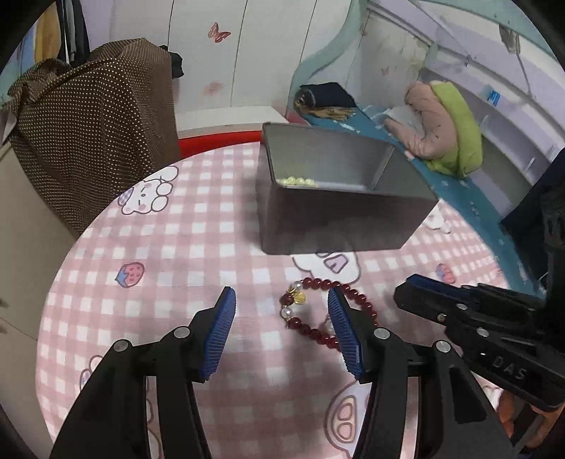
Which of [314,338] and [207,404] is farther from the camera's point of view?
[314,338]

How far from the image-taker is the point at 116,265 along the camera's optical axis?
0.461 ft

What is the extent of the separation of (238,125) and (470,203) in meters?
1.403

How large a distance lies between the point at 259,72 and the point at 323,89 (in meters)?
0.409

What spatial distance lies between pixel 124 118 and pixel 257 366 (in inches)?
24.10

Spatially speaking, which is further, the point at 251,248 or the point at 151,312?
the point at 251,248

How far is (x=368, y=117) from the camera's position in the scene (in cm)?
138.0

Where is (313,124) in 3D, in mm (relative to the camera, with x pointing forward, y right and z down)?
(1099, 163, -624)

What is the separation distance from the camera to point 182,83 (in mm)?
936

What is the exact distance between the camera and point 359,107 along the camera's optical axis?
1.441 meters

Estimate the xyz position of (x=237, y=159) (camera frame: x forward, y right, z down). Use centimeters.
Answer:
(24.8, -5.6, -9.2)

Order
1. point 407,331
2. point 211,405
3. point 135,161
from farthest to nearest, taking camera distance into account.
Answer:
1. point 135,161
2. point 407,331
3. point 211,405

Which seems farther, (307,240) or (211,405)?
(307,240)

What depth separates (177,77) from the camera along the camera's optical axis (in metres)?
0.794

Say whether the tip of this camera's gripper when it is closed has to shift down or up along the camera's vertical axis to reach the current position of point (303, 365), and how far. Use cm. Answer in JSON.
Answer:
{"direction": "down", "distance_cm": 4.9}

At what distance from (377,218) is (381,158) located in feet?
0.347

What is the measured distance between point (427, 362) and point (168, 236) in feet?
0.632

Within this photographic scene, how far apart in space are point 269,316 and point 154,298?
0.084m

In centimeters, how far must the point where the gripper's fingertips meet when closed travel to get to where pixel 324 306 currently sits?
4.1

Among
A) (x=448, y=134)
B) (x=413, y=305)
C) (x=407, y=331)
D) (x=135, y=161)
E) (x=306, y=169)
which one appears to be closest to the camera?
(x=413, y=305)

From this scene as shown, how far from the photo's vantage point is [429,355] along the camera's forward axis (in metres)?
0.062

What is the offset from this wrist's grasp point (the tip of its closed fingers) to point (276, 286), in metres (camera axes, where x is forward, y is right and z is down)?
(0.027, -0.005, 0.002)

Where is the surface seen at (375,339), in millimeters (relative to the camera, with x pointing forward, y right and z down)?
(73, 36, 40)

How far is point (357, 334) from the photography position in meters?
0.078

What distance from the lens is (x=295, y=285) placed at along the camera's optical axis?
6.31 inches

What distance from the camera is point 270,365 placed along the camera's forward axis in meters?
0.121

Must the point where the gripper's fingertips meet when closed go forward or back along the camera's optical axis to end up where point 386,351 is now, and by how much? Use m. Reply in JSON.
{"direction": "back", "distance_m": 0.065}
